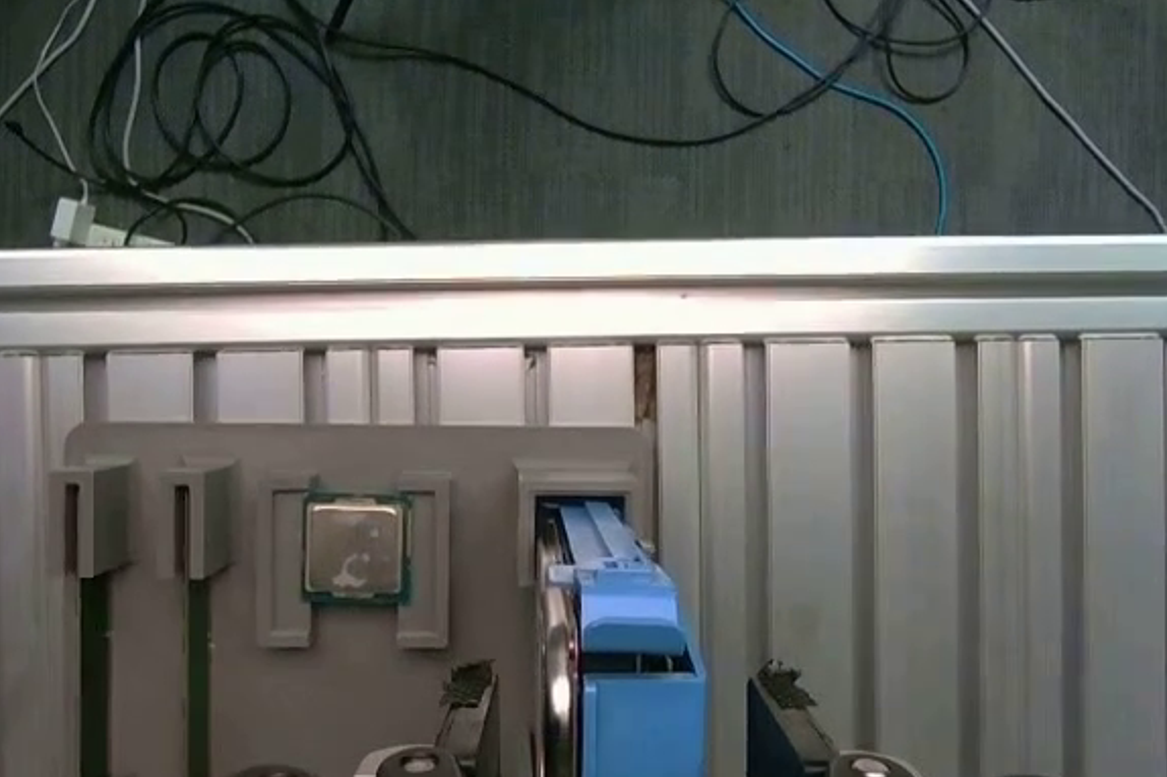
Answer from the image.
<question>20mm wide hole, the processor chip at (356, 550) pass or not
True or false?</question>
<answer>false</answer>
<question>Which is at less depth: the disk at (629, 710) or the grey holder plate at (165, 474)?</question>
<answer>disk</answer>
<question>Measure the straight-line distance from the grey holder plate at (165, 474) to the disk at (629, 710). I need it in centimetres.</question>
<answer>18.8</answer>
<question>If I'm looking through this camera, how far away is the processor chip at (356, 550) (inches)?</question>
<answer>10.7</answer>
